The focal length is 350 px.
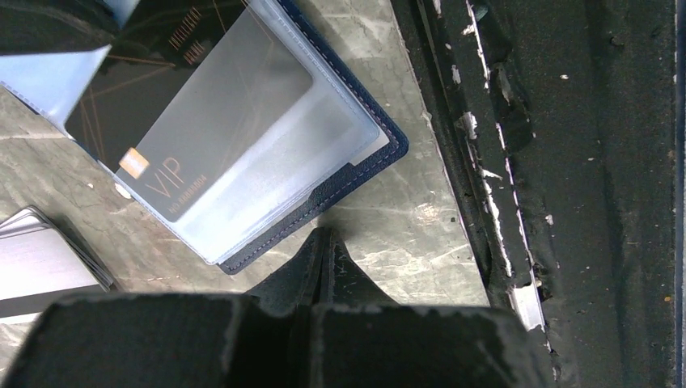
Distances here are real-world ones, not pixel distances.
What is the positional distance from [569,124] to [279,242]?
12.1cm

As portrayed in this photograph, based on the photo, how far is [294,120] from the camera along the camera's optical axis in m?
0.117

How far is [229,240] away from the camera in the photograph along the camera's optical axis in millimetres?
144

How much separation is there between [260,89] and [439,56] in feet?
0.193

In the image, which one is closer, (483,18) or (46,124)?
(483,18)

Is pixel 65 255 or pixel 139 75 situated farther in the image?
pixel 65 255

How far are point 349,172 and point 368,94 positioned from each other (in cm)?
2.8

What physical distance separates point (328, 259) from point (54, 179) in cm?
13.9

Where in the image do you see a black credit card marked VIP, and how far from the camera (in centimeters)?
(154, 153), 12.9 centimeters

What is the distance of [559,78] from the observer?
109 mm

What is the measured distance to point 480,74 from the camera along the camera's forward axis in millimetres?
112

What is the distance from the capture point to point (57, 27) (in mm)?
96

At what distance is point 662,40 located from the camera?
0.327ft

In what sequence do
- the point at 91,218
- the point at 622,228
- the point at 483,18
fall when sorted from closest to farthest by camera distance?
the point at 483,18 < the point at 622,228 < the point at 91,218

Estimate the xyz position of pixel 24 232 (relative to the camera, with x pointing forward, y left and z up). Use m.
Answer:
(0.165, 0.152, -0.017)

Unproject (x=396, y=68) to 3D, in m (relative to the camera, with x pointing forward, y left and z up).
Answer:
(0.115, -0.018, 0.042)

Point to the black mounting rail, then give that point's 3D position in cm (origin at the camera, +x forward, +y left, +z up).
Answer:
(566, 162), at (12.2, -7.9, 1.2)

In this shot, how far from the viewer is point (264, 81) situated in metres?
0.112

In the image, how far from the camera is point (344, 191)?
13.3 centimetres
